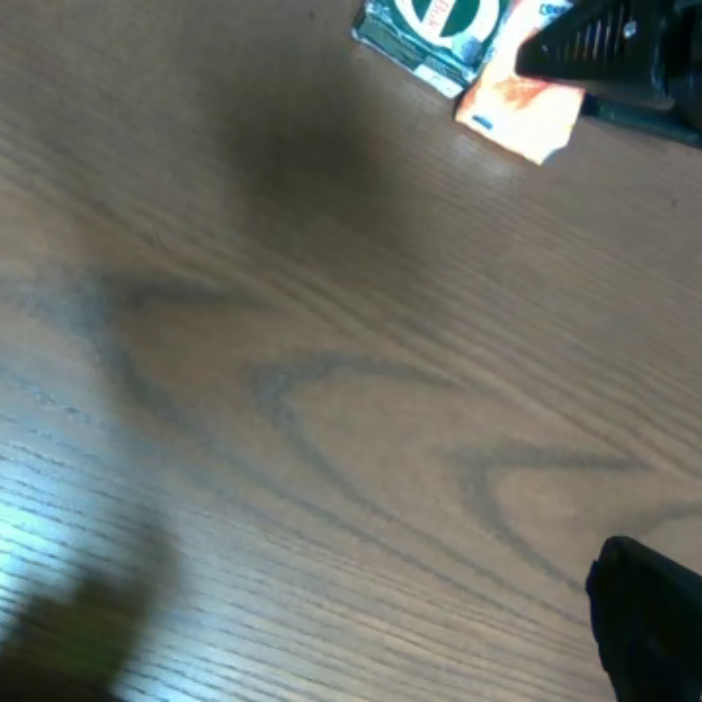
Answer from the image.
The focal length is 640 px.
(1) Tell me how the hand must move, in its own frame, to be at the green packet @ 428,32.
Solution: 6.9 centimetres to the right, 7.7 centimetres up, 25.6 centimetres forward
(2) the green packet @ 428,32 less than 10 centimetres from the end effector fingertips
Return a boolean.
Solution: False
